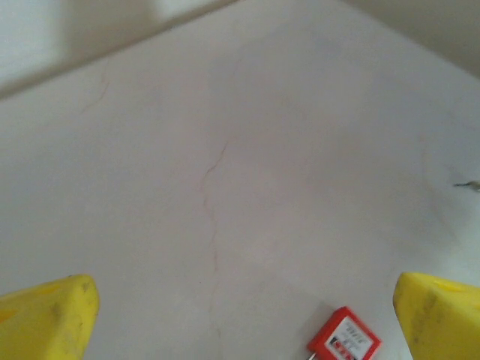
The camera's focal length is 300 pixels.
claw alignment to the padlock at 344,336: right: 81 millimetres, then down: 143 millimetres
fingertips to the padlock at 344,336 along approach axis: 88 millimetres
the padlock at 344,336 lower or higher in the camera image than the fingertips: lower
